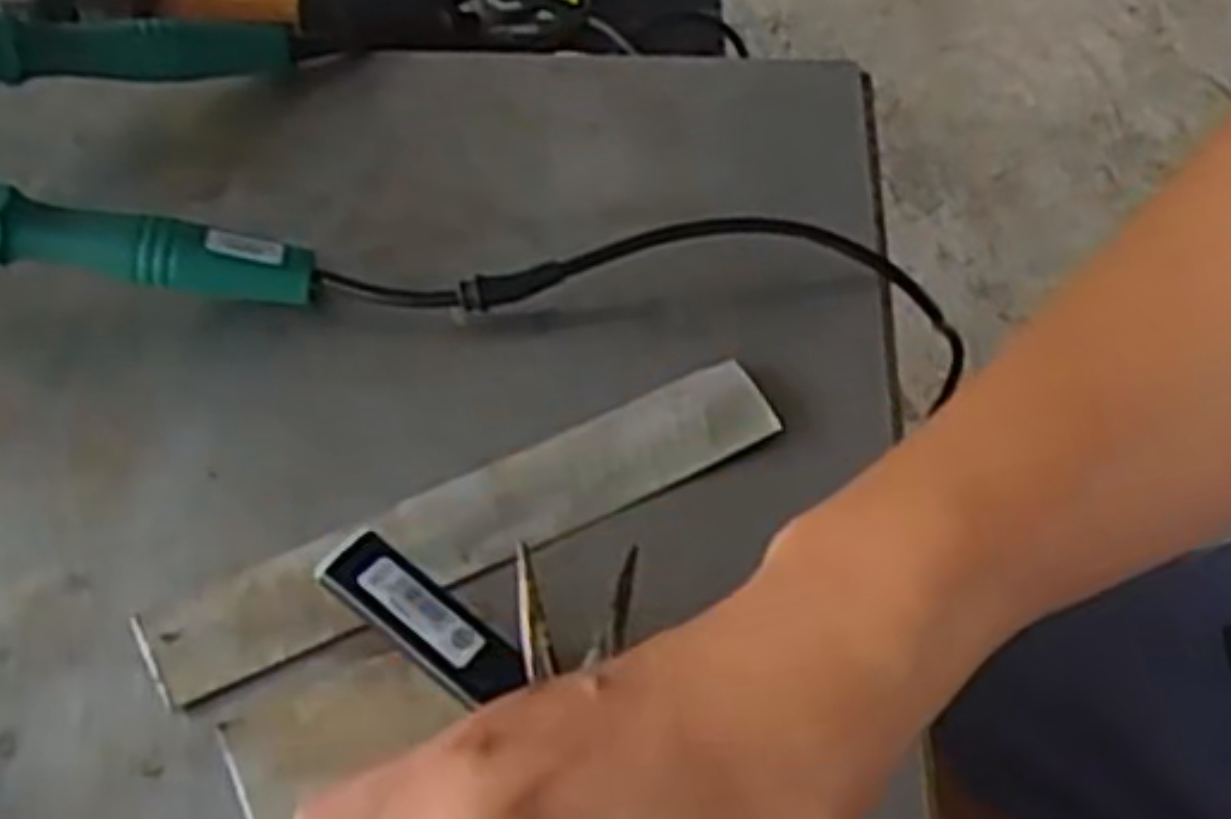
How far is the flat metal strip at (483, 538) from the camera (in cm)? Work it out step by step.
Opposite edges: (146, 669), (766, 395)
Actual span ~ 22.3 cm
Apparent span = sqrt((766 - 146)**2 + (669 - 395)**2) = 678 px
Focal length ~ 1460 px
Depth = focal length * actual span / apparent span = 1460 * 22.3 / 678 = 48.0 cm
